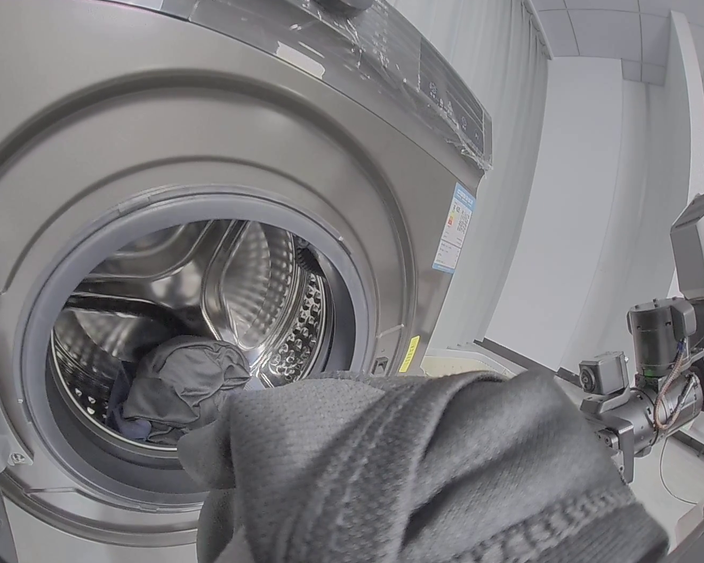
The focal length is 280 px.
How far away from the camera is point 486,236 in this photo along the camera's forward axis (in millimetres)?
1734

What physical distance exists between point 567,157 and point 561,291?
44.11 inches

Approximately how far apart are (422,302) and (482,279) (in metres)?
1.768

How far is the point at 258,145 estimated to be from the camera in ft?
0.559

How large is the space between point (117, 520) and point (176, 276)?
0.352 metres

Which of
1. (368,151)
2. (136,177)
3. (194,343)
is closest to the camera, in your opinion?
(136,177)

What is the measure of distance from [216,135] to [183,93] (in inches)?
1.31

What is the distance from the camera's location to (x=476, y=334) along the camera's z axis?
7.255 feet

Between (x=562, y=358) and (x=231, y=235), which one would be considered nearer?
(x=231, y=235)

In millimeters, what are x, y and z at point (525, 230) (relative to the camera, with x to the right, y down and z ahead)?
(1466, -446, 2138)

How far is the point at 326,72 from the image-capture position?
172mm

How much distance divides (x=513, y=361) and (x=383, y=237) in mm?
2431

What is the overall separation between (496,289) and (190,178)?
2.400 metres

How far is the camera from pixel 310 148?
0.637 feet

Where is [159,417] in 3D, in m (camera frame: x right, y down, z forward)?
(-0.247, 0.173, 0.281)

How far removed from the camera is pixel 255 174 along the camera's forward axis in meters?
0.176

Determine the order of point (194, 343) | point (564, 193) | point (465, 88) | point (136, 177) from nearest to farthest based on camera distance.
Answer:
1. point (136, 177)
2. point (465, 88)
3. point (194, 343)
4. point (564, 193)

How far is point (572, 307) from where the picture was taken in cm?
187.9

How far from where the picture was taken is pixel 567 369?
1.946 meters

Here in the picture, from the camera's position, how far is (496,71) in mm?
1307

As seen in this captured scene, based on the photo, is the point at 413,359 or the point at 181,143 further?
the point at 413,359

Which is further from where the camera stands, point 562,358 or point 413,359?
point 562,358

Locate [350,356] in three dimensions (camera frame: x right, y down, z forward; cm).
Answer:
(-0.1, 8.4, 30.4)
